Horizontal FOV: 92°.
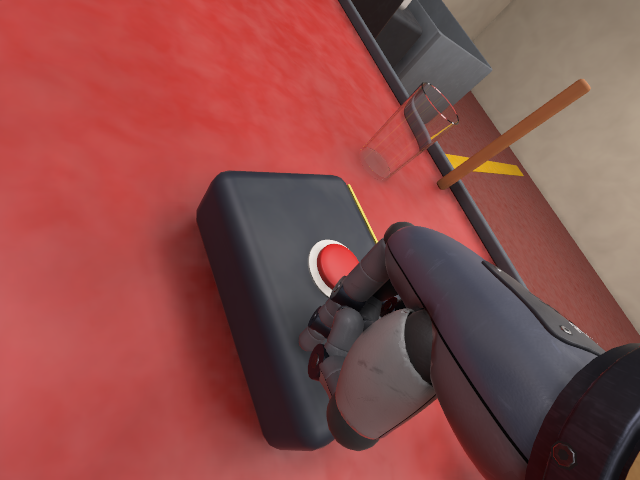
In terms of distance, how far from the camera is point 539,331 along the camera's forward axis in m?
0.074

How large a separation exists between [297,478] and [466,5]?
6.220m

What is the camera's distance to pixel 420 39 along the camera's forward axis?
2.389 m

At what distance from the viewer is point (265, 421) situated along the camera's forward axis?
0.203m

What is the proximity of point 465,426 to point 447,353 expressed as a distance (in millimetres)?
16

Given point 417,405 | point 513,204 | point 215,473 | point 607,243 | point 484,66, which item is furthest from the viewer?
point 607,243

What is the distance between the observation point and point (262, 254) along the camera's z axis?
0.208 m

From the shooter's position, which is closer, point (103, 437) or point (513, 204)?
point (103, 437)

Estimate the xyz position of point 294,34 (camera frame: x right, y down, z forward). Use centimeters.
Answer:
(-4.6, -37.0, 55.3)

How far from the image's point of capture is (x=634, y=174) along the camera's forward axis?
4.143m

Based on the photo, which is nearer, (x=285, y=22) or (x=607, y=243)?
(x=285, y=22)

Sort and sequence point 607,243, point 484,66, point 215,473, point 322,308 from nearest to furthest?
point 322,308 < point 215,473 < point 484,66 < point 607,243

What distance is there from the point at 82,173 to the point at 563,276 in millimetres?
4526

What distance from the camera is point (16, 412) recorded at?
0.160 meters

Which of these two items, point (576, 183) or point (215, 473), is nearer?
point (215, 473)

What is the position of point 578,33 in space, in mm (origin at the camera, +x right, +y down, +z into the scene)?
(3703, -2958, 4401)

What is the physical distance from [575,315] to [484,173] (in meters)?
1.798

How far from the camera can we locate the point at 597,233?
4485mm

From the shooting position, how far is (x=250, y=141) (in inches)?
14.03

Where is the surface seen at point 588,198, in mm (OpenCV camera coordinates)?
(3947, -610, 4516)

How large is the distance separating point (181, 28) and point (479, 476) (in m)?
0.610

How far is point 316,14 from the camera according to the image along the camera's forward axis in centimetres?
65.9

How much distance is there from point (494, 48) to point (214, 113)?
6519mm
